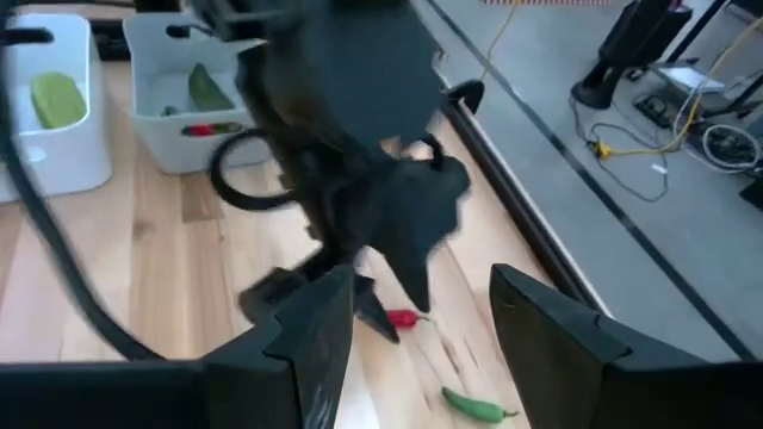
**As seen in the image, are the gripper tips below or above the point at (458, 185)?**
Below

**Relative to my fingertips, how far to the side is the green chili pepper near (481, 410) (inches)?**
Right: 2.6 inches

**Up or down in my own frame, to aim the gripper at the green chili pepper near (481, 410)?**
Down

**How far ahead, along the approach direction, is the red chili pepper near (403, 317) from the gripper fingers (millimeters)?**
Around 199 millimeters

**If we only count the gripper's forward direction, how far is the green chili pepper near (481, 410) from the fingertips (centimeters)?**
Around 14.0 centimeters

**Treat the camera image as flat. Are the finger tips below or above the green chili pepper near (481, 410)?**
Above

